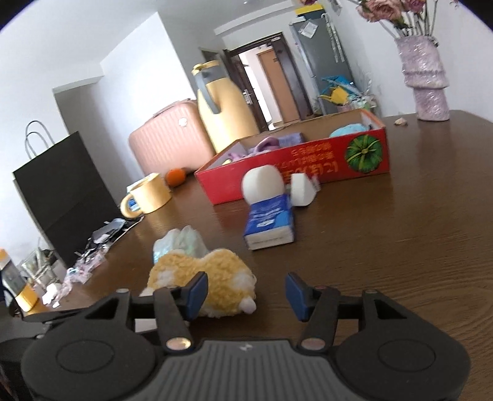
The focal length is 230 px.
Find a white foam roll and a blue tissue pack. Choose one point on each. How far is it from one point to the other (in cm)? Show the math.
White foam roll: pixel (262, 183), depth ~ 31.5 cm
Blue tissue pack: pixel (269, 226), depth ~ 25.2 cm
Gap across the image ~ 5.8 cm
Depth gap = 31.5 - 25.2 = 6.3 cm
Total distance = sqrt(gap across the image**2 + depth gap**2) = sqrt(5.8**2 + 6.3**2) = 8.6 cm
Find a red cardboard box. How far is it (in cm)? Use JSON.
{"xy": [362, 153], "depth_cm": 29.5}
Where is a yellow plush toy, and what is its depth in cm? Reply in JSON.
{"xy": [231, 282], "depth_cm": 17.9}
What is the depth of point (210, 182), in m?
0.407
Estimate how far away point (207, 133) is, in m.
0.674
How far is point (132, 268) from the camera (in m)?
0.352
